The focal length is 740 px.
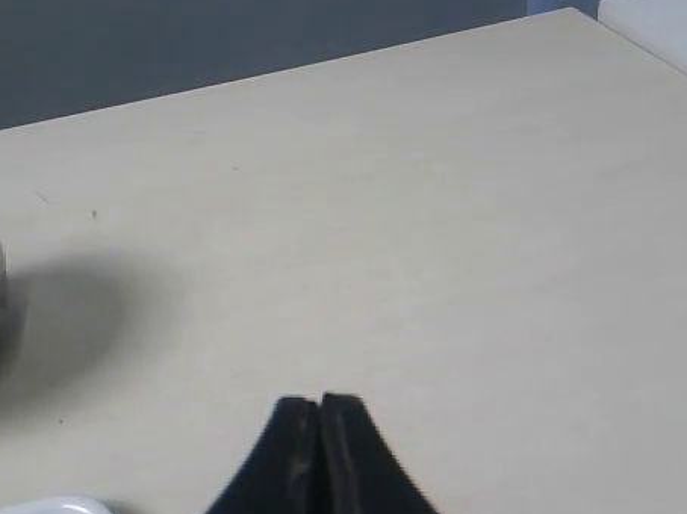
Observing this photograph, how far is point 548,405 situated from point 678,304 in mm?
93

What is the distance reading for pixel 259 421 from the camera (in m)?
0.34

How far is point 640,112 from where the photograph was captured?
0.52 meters

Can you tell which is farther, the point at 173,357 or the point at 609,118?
the point at 609,118

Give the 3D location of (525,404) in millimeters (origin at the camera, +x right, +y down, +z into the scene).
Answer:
(80, 65, 333)

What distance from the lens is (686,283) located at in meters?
0.38

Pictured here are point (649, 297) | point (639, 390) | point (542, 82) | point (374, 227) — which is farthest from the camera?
point (542, 82)

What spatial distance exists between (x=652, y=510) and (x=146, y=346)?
0.820 ft

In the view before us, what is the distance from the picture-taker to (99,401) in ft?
1.20

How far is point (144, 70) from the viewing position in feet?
2.65

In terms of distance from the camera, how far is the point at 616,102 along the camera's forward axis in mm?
537

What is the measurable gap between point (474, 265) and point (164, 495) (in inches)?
7.93

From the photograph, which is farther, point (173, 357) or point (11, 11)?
point (11, 11)

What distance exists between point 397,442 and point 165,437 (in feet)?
0.35

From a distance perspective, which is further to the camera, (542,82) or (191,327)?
(542,82)

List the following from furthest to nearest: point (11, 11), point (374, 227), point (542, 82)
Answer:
point (11, 11) → point (542, 82) → point (374, 227)

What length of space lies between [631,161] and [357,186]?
0.17 m

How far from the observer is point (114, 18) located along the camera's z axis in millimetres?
773

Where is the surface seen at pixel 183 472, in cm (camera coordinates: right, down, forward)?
(-7.0, 9.4, 32.7)

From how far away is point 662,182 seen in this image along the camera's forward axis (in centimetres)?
45.2

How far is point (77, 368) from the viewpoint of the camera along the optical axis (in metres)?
0.39

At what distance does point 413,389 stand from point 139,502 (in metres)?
0.13

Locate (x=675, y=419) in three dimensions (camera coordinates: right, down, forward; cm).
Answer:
(13.8, 6.8, 31.8)
